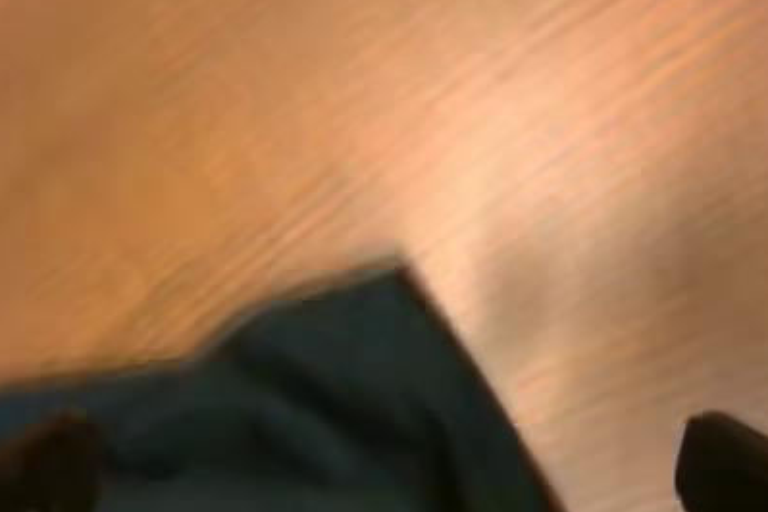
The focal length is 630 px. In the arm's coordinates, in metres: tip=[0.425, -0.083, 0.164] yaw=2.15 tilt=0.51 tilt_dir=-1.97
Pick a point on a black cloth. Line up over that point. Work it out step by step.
Black cloth: pixel (320, 445)
Going straight down, the gripper lands at: (513, 292)
Gap right in the picture ≈ -0.086 m
Gap up in the picture ≈ -0.074 m
Picture right, in the arm's axes = (cos(yaw), sin(yaw)) = (cos(2.15), sin(2.15)) = (-0.547, 0.837)
Picture up, in the arm's axes = (-sin(yaw), cos(yaw)) = (-0.837, -0.547)
Move = gap right * picture right + gap up * picture up = -0.086 * (-0.547, 0.837) + (-0.074) * (-0.837, -0.547) = (0.109, -0.032) m
New position = tip + move = (0.425, -0.083) + (0.109, -0.032) = (0.534, -0.115) m
Distance to move = sqrt(0.109^2 + (-0.032)^2) = 0.114 m
Lined up before moving (within 0.02 m)? 0.114 >= 0.02, so no
